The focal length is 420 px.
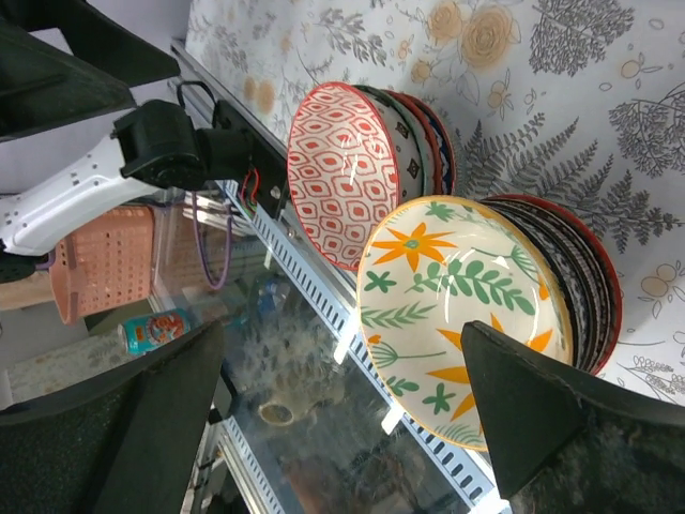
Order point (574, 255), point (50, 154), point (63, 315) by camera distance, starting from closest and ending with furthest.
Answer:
point (574, 255) < point (50, 154) < point (63, 315)

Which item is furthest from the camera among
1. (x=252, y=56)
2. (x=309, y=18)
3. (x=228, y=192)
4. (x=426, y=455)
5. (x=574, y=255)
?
(x=228, y=192)

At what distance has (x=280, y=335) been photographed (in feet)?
1.812

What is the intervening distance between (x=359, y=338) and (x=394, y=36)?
0.930ft

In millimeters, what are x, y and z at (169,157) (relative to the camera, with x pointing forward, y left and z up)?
(433, 184, 108)

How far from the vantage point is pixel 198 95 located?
0.637m

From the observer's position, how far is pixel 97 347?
2.396m

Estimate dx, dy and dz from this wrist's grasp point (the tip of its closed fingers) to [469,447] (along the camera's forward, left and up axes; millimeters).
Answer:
(49, -59, -69)

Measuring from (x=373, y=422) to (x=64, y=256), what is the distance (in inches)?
27.12

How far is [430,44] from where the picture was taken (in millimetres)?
324

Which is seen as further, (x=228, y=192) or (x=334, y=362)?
(x=228, y=192)

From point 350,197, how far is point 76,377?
2.507 meters

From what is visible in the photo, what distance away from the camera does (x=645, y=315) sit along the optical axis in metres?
0.242

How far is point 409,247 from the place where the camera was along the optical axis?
0.233 m

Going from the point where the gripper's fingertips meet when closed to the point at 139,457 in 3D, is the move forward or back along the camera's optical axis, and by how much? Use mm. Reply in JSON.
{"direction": "back", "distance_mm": 70}

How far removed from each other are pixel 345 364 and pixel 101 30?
1.209 ft

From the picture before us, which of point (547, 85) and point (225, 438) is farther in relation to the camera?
point (225, 438)

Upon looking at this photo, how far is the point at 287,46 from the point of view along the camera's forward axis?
0.460m

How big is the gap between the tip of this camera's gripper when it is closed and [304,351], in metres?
0.380

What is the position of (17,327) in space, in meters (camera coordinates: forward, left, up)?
(2.171, 1.725, -0.341)

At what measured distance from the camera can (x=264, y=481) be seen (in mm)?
643

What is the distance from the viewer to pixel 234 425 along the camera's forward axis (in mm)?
702

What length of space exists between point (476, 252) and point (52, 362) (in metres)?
2.643

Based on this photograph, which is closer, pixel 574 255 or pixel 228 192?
pixel 574 255

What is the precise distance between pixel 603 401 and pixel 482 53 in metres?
0.289

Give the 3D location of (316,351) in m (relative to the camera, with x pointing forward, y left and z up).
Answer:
(0.495, 0.035, -0.106)

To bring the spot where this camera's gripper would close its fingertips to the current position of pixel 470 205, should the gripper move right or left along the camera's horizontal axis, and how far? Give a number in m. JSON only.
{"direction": "right", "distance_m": 0.053}
